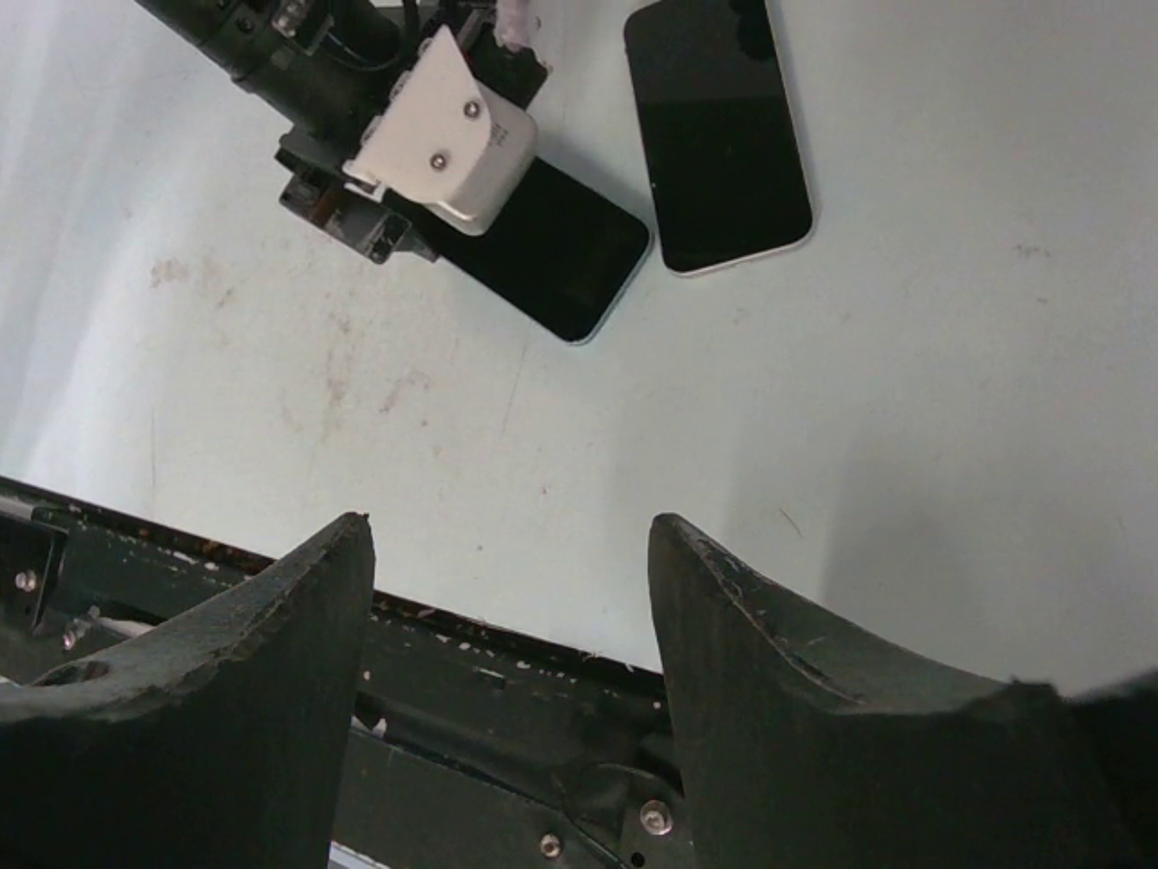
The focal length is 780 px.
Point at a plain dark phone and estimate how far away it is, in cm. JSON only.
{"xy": [715, 118], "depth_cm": 37.4}
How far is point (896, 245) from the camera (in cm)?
33.9
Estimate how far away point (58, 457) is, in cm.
54.8
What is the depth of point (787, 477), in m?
0.345
